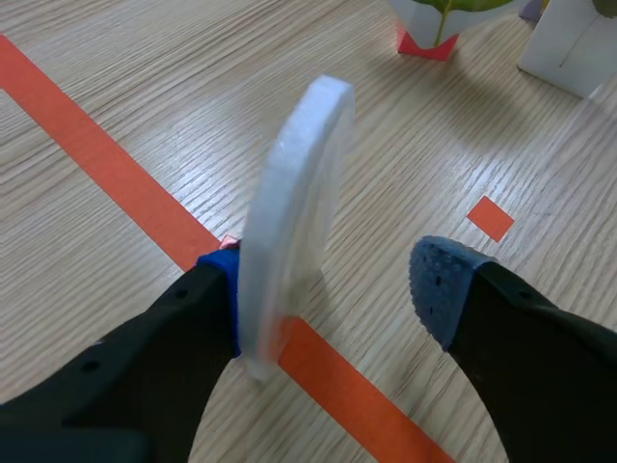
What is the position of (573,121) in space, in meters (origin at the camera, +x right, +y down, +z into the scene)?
(0.165, -0.075, 0.236)

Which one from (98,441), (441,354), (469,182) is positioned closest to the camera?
(98,441)

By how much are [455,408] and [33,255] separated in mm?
189

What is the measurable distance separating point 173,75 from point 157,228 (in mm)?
93

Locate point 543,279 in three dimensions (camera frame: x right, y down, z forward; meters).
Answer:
(0.115, 0.020, 0.187)

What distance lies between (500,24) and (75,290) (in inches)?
12.19

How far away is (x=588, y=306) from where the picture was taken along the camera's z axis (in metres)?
0.184

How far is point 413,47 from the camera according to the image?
23.6 centimetres

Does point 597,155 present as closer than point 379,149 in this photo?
No

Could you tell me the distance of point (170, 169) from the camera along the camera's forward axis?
184 millimetres

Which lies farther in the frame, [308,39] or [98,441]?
[308,39]

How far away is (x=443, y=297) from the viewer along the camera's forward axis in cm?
12.2

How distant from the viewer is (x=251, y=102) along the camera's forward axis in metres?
0.207

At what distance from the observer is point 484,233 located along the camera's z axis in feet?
0.633

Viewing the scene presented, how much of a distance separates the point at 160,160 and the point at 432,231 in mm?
139

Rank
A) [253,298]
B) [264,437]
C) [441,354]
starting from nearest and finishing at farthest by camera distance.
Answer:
[253,298]
[264,437]
[441,354]

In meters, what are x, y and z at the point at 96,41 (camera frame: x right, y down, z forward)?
(-0.121, -0.111, 0.211)

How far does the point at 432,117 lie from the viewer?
0.725 ft

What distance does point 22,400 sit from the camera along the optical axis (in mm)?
64

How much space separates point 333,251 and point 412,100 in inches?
4.36

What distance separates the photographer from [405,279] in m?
0.177

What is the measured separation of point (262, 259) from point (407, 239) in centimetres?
11.5
